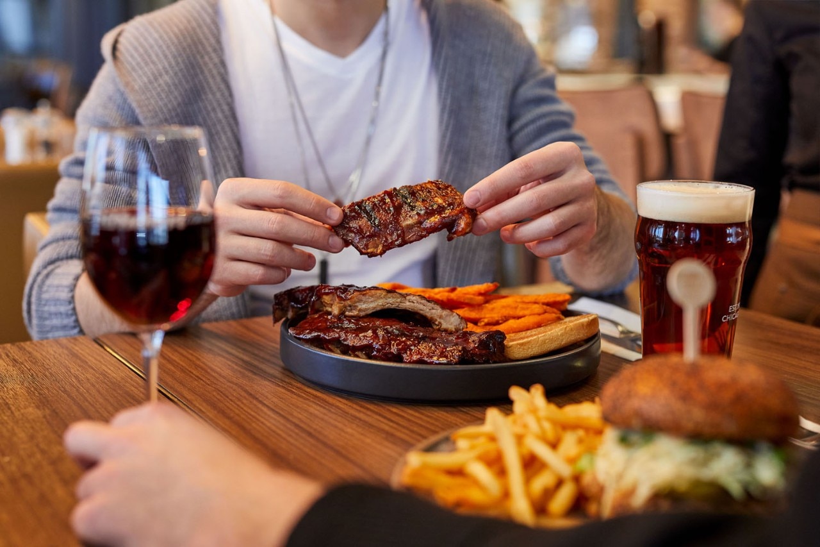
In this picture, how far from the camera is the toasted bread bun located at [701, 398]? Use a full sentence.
In camera coordinates, the toasted bread bun located at [701, 398] has a depth of 706 mm.
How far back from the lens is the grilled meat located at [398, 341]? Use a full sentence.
In camera coordinates, the grilled meat located at [398, 341] has a depth of 994 mm.
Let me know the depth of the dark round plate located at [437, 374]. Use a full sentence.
In camera coordinates, the dark round plate located at [437, 374] has a depth of 960 mm.
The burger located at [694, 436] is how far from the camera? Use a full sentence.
Seen from the camera, the burger located at [694, 436] lies at a depth of 708 mm.
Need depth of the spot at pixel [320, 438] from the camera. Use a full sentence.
Relative to the camera, the spot at pixel [320, 438] sits at a depth of 904 mm.
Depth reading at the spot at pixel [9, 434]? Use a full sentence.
Seen from the camera, the spot at pixel [9, 434] lies at a depth of 911 mm.
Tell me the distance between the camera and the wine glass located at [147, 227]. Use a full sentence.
Relative to the camera, the wine glass located at [147, 227] sits at a depth of 804 mm.
